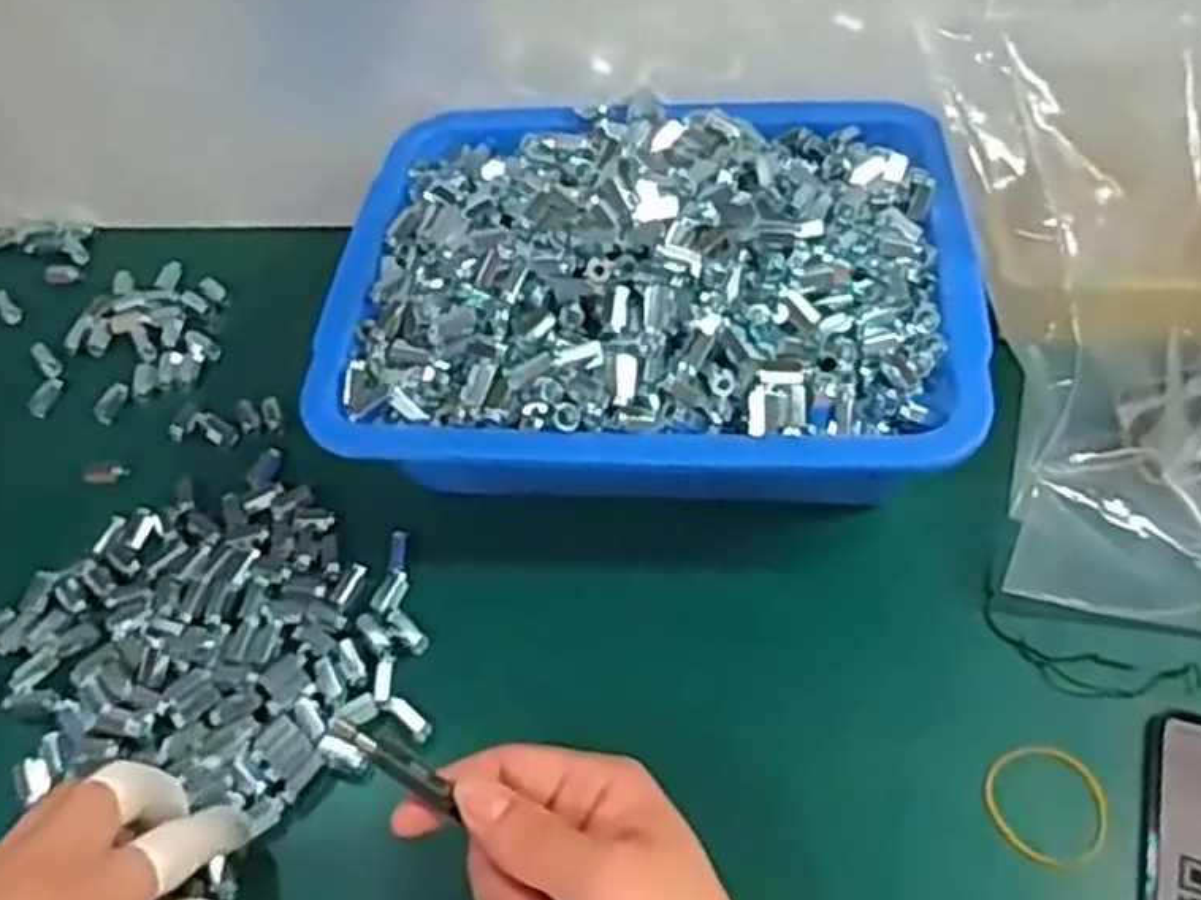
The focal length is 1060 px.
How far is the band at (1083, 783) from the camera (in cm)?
42.7
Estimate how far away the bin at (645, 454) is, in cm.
53.7
